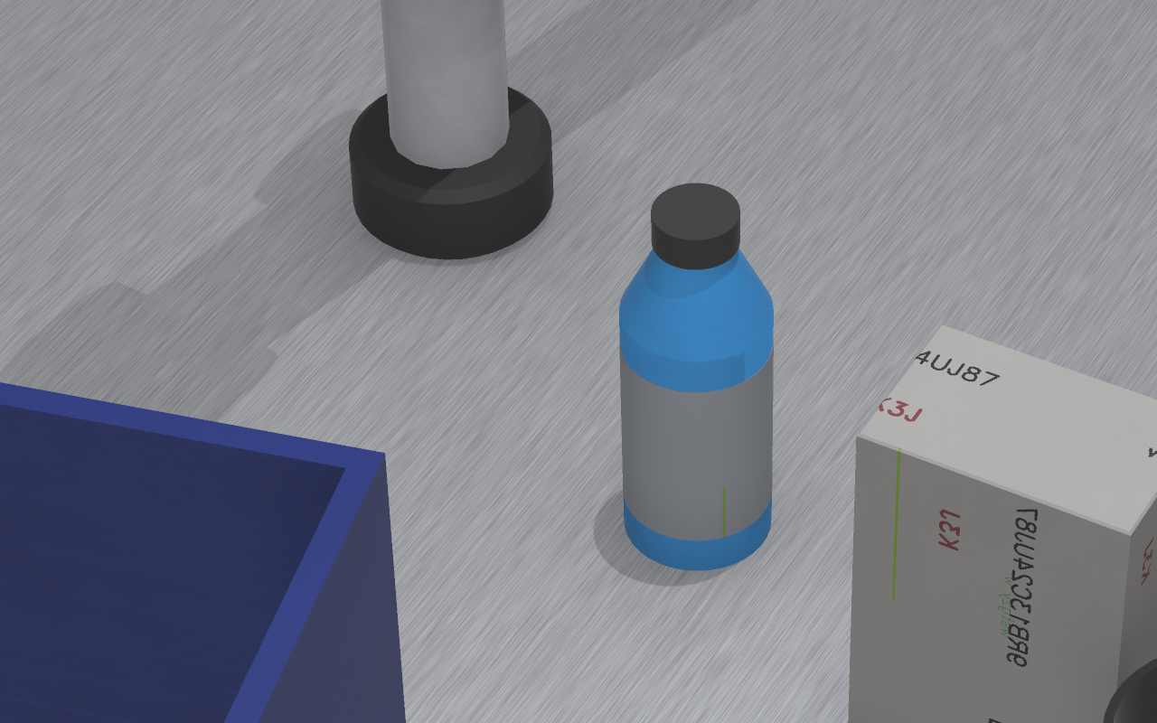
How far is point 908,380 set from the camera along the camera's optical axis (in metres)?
1.29

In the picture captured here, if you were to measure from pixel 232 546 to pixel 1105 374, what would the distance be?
0.43 metres

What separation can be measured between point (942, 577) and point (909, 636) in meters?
0.03

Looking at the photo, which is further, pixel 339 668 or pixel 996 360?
pixel 996 360

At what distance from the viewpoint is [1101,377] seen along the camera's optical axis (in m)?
1.52

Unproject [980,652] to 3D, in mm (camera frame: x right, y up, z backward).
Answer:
(129, -93, -1308)

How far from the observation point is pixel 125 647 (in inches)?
49.22

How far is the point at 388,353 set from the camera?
1536 millimetres

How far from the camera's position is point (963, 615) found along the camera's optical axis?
1.30 meters

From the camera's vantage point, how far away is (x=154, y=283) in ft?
5.15

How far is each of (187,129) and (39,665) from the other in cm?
41.7

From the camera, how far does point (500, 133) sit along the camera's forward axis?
156.6 centimetres

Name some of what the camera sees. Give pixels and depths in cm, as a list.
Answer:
- bottle (696,388): 138.8 cm

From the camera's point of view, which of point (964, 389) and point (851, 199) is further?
point (851, 199)

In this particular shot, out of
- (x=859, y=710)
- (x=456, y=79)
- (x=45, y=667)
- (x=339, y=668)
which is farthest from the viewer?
(x=456, y=79)

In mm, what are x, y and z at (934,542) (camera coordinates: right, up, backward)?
(112, -57, -1287)

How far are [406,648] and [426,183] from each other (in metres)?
0.21

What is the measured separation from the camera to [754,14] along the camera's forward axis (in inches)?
66.41
